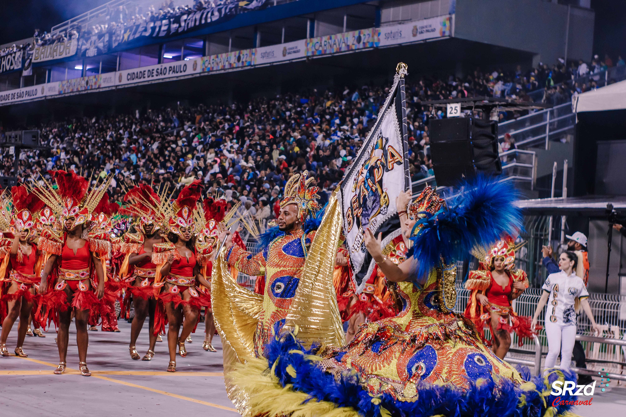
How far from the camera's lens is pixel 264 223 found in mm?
14695

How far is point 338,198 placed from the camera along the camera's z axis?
4.90 meters

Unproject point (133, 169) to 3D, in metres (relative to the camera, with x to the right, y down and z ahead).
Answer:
(-6.23, -1.37, 24.47)

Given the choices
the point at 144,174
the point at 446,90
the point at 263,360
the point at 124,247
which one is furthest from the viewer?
the point at 144,174

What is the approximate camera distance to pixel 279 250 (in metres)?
5.95

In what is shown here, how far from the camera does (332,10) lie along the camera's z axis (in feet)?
78.8

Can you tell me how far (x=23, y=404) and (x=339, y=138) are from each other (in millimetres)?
13389

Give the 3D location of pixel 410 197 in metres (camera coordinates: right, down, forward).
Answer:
(0.61, -0.07, 4.37)

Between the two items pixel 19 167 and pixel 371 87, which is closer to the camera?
pixel 371 87

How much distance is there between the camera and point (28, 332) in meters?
11.6

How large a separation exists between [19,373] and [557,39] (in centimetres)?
1762

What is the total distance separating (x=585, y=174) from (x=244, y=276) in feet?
23.6

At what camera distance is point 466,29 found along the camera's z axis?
1961 cm

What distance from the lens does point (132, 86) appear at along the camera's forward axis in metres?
29.8

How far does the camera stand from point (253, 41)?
2750cm

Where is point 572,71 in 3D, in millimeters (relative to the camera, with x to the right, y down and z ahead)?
(6628, -3505, 17969)

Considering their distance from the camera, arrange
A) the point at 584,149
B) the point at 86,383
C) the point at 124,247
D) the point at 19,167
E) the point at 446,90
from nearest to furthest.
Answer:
1. the point at 86,383
2. the point at 124,247
3. the point at 584,149
4. the point at 446,90
5. the point at 19,167

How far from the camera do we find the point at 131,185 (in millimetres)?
22531

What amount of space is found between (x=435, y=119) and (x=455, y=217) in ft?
17.3

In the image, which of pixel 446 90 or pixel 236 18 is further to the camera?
pixel 236 18

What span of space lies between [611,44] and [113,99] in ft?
73.6

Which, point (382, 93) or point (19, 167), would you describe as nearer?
point (382, 93)

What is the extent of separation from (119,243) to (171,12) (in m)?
19.2
